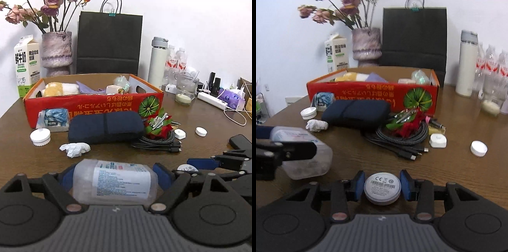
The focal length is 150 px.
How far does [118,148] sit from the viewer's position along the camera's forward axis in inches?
10.22

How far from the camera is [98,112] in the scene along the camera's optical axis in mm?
315

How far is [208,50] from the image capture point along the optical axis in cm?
71.1

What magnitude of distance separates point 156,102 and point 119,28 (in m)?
0.36

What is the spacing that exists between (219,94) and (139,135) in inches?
24.57

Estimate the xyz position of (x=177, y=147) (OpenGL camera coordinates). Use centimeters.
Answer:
(10.1, -4.1, -27.0)

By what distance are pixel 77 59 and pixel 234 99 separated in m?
0.74

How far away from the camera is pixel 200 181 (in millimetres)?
86

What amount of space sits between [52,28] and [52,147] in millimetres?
459

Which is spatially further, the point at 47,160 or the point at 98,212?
the point at 47,160

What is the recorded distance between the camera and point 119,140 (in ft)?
0.86

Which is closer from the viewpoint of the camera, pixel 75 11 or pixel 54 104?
pixel 54 104

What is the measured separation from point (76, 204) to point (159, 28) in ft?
2.56

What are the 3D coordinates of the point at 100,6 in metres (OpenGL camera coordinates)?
(-0.102, 0.542, -0.477)

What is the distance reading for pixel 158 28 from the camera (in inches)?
23.58

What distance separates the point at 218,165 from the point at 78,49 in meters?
0.56

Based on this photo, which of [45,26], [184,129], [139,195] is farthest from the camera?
[45,26]

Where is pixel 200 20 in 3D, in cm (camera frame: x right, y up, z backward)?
(44.4, 62.0, -59.6)

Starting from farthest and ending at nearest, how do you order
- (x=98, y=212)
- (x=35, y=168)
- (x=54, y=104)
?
(x=54, y=104) > (x=35, y=168) > (x=98, y=212)

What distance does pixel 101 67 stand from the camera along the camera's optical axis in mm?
544

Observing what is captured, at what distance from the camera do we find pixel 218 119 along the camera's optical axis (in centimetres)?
44.5

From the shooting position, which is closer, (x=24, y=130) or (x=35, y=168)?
(x=35, y=168)

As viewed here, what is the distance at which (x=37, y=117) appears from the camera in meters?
0.27
